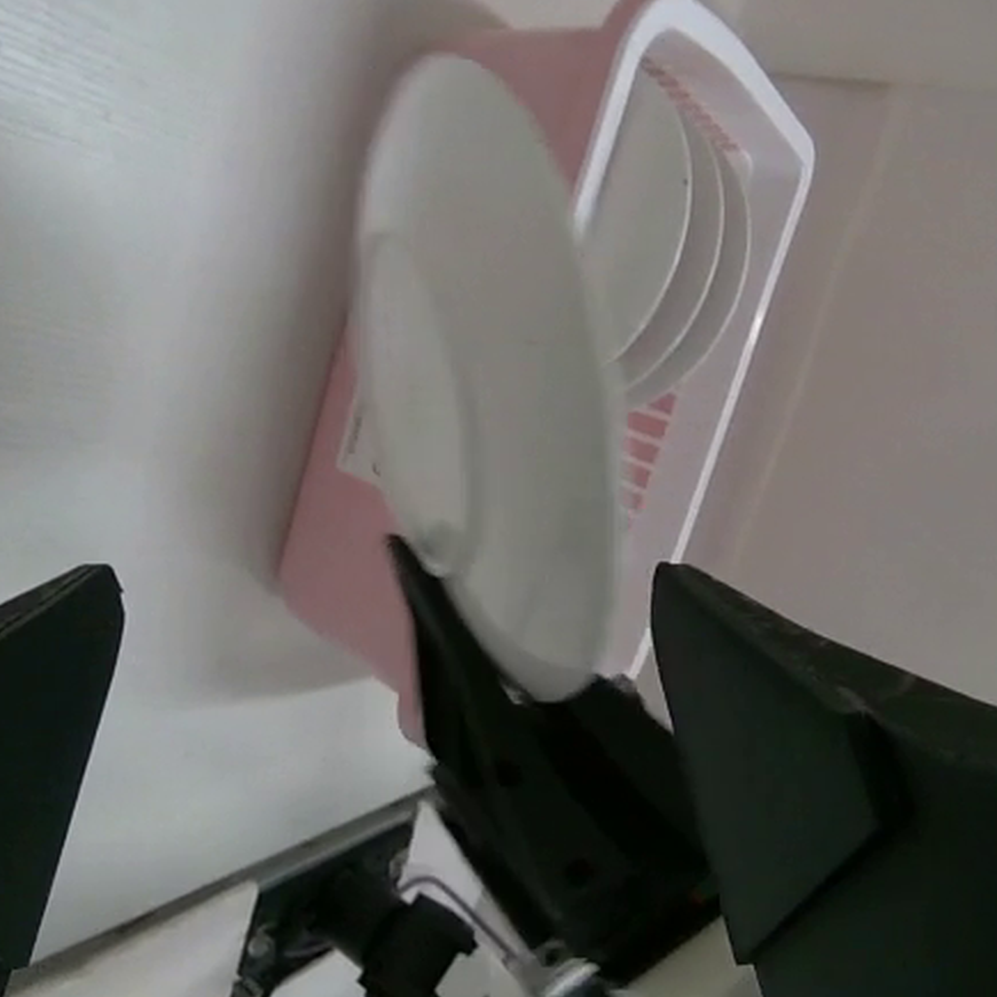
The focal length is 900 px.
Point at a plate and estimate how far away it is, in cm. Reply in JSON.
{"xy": [633, 244], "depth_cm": 41.4}
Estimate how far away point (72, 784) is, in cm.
13.1
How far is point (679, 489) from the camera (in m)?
0.679
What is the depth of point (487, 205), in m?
0.203
